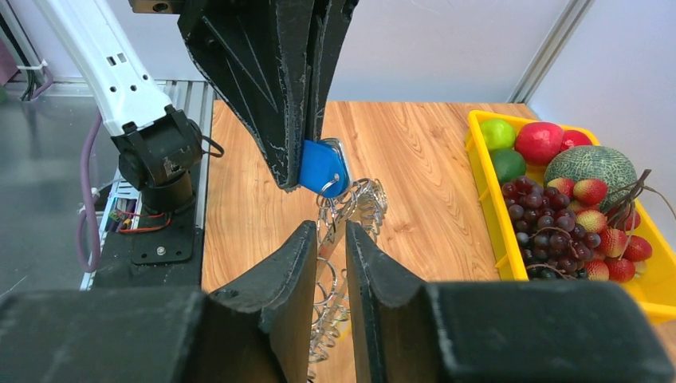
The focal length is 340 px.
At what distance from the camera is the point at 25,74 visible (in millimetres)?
588

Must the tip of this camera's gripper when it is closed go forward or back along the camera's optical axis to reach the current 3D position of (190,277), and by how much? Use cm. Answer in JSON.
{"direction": "forward", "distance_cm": 26.9}

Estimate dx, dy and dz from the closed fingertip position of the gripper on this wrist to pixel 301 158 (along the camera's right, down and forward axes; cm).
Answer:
(-0.9, -3.2, 0.4)

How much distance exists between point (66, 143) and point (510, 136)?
737 mm

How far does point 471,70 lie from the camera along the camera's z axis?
0.774 meters

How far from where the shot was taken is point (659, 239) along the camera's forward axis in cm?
48.8

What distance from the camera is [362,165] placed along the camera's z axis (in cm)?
59.5

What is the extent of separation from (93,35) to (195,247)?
0.259 m

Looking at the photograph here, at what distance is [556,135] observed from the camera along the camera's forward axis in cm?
57.9

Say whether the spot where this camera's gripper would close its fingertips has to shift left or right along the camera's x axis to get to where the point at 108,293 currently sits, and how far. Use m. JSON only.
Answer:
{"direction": "left", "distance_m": 0.017}

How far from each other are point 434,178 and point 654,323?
35.1 cm

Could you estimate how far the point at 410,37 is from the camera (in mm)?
690

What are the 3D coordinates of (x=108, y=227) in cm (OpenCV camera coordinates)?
(-29.8, 4.9, 44.7)

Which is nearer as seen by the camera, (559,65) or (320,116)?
(320,116)

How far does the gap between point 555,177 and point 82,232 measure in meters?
0.687

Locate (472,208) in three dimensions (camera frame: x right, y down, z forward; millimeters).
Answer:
(228, 31, 564)

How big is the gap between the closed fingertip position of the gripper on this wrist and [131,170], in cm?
31.3

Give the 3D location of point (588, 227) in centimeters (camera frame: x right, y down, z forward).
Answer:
(34.2, 5.0, 45.6)

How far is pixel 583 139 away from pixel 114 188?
0.781m

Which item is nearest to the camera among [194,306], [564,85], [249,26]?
[194,306]

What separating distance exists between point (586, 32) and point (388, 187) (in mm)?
541

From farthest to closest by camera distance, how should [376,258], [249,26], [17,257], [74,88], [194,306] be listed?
[74,88] > [17,257] > [249,26] > [376,258] > [194,306]

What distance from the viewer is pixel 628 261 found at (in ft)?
1.553

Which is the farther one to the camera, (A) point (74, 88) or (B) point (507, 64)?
(B) point (507, 64)

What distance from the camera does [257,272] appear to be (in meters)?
0.090

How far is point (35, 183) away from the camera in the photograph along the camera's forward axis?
18.57 inches

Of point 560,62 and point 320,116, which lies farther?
point 560,62
